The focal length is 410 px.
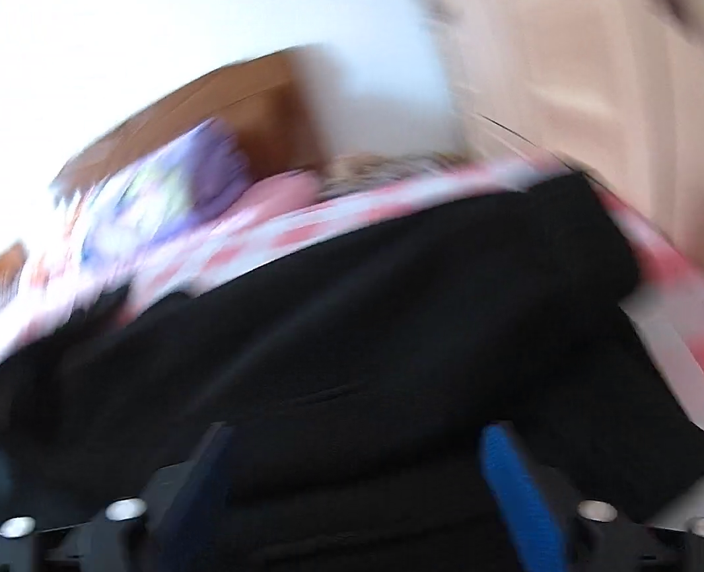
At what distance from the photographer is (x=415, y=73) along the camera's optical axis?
160.6 centimetres

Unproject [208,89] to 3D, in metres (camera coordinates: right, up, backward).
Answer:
(-0.662, 0.923, -1.651)

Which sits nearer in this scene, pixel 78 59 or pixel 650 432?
pixel 650 432

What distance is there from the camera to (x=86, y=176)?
191.0cm

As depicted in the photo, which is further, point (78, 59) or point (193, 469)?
point (78, 59)

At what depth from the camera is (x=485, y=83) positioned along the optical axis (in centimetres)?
79.0

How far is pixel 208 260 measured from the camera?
0.547m

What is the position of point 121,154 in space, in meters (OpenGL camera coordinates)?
(-1.206, 0.717, -1.823)

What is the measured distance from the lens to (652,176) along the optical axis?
9.73 inches

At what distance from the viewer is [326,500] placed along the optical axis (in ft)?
0.539

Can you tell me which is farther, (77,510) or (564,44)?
(564,44)

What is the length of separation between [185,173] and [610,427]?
1425mm

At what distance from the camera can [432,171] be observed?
148.6 cm

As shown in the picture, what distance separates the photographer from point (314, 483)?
6.75 inches

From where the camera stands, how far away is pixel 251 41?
1.609 m

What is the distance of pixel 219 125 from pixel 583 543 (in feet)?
6.250

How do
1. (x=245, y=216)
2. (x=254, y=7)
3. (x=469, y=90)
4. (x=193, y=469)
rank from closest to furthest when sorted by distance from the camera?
(x=193, y=469)
(x=469, y=90)
(x=245, y=216)
(x=254, y=7)

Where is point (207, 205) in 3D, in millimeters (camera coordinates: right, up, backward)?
(-525, 299, -1399)

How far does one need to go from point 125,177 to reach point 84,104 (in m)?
1.041

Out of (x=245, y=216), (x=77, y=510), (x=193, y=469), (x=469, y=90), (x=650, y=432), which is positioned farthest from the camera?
(x=245, y=216)

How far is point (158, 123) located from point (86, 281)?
0.886m

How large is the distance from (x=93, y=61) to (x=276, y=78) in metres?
1.173

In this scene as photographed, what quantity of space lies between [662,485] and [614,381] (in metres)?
0.059
